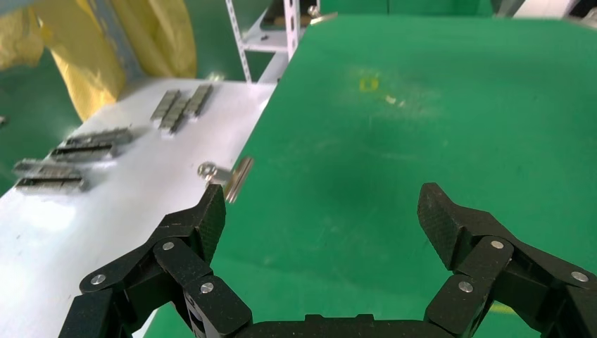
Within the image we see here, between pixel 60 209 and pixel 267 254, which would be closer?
pixel 267 254

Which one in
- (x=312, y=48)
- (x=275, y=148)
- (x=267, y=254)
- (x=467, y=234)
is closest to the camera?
(x=467, y=234)

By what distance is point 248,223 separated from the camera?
0.366 m

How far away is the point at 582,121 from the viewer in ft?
1.449

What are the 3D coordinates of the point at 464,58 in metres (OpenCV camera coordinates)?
(0.311, -0.216, 0.571)

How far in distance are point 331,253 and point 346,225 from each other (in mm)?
39

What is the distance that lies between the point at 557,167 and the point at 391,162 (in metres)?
0.209

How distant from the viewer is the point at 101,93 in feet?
2.422

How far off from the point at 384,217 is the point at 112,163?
0.534 meters

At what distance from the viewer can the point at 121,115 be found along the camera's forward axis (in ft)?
2.344

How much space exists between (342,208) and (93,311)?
0.309m

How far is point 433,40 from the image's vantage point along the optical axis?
620mm

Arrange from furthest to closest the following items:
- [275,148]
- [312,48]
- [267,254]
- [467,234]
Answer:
[312,48] > [275,148] > [267,254] > [467,234]

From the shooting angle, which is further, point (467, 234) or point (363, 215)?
point (363, 215)

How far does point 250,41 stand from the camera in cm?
171.0

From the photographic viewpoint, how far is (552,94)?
485 millimetres

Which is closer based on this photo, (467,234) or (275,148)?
(467,234)

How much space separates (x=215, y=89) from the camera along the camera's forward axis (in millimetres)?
762

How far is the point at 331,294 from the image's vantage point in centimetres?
30.6

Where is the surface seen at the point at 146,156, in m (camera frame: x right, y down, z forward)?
(-0.307, -0.032, 0.614)

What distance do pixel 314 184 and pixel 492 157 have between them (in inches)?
9.58

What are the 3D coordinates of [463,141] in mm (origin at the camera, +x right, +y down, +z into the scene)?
(233, -45, 432)

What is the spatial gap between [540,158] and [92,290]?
49.6cm
